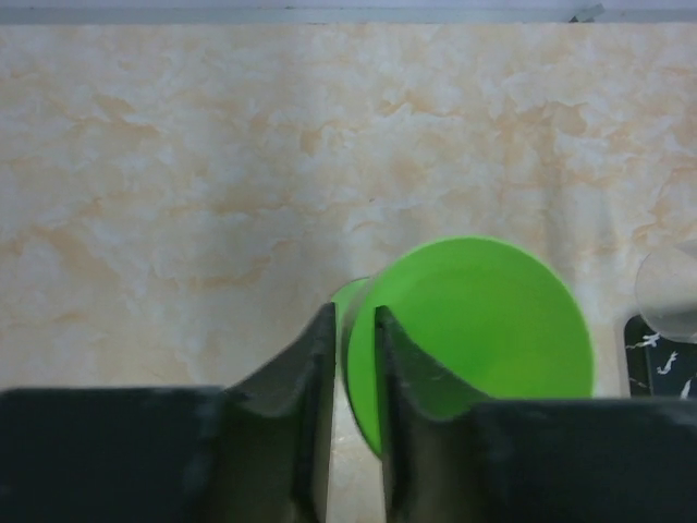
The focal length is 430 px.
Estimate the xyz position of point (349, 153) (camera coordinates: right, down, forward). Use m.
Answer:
(-0.004, -0.079, 0.309)

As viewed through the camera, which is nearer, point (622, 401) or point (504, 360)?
point (622, 401)

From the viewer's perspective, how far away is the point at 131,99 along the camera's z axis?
297 millimetres

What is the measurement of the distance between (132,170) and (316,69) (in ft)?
0.491

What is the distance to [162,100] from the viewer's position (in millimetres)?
299

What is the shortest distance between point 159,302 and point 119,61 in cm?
17.4

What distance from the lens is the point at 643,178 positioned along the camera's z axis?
332 mm

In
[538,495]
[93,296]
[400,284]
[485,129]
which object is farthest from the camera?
[485,129]

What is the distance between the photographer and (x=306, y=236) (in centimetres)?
30.0

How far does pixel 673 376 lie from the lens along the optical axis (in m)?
0.299

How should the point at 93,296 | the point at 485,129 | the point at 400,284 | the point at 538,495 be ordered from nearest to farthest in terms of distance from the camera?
1. the point at 538,495
2. the point at 400,284
3. the point at 93,296
4. the point at 485,129

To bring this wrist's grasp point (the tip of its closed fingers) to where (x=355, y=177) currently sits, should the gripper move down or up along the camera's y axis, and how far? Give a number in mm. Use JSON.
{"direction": "up", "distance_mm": 80}

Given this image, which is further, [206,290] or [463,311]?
[206,290]

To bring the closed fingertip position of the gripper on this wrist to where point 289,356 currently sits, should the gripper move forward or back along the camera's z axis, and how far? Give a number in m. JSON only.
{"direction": "back", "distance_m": 0.051}

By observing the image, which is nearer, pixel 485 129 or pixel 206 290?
pixel 206 290

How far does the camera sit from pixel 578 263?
31.9 cm

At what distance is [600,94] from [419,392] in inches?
13.94

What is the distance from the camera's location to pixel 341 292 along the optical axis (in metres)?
0.297

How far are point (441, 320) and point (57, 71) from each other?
31.9 cm

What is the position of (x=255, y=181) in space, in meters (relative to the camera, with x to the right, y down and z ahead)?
(-0.070, -0.057, 0.300)

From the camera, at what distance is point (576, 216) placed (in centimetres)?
32.3

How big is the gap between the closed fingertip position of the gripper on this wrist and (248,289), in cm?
16.2

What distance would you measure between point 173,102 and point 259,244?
0.118m

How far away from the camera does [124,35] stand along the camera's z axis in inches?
11.84

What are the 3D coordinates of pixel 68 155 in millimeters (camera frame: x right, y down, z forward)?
(-197, -73, 289)

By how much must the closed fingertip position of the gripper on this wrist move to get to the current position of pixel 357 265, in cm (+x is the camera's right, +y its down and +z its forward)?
(0.2, -1.7, 15.3)

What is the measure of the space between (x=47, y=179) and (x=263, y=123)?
151 mm
